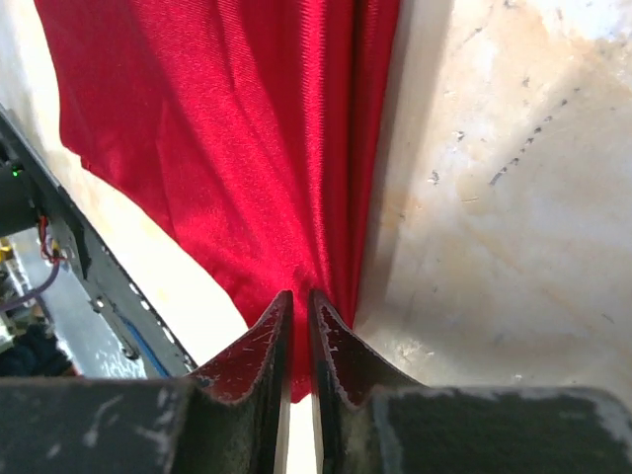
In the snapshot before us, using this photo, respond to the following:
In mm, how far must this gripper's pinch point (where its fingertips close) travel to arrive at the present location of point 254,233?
32

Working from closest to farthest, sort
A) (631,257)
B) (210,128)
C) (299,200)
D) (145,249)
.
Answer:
(631,257) → (299,200) → (210,128) → (145,249)

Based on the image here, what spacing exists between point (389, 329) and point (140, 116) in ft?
0.491

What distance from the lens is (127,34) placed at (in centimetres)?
17.5

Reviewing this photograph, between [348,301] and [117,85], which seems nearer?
[348,301]

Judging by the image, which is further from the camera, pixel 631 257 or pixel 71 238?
pixel 71 238

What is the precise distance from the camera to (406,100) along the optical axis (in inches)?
3.84

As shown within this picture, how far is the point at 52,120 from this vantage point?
306mm

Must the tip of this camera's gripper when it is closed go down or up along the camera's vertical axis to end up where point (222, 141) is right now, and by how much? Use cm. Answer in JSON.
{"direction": "up", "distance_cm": 5.6}

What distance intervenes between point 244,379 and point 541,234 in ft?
0.215

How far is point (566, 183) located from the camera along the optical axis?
0.263 feet

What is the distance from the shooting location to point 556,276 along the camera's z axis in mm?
88

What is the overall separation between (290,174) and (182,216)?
0.286 ft

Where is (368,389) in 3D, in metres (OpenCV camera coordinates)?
(0.009, 0.025, 0.069)

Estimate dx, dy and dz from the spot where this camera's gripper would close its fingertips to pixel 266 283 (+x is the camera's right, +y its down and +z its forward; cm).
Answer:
(-1.5, -0.3, 2.3)

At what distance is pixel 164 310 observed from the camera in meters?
0.290

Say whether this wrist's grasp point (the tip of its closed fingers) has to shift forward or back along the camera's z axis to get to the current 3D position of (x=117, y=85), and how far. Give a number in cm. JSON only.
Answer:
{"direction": "forward", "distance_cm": 5.4}

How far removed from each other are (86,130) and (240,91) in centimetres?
15.4

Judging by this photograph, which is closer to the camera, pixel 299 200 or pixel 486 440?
pixel 486 440

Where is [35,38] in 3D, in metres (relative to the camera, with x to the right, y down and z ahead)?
(-0.177, -0.125, 0.265)

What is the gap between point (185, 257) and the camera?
227 mm

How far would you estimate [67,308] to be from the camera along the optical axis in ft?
1.919

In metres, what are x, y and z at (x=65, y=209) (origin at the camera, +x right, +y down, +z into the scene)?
(-0.217, -0.024, 0.366)

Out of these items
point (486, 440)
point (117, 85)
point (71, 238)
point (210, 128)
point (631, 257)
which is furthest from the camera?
point (71, 238)

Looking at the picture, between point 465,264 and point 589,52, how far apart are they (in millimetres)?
51

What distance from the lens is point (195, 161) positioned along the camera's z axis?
0.176m

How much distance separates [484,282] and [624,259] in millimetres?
30
